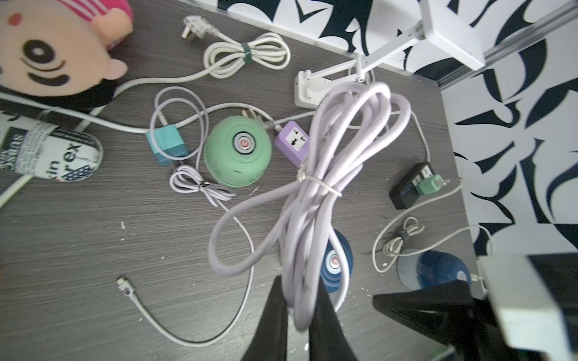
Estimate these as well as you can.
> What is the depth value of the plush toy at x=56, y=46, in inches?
8.4 in
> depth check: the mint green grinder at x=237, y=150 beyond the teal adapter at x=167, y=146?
Nope
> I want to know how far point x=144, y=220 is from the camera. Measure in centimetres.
28.8 cm
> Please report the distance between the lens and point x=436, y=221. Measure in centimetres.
56.8 cm
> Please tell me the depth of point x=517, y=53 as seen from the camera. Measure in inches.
22.8 in
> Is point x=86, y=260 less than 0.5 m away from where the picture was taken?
Yep
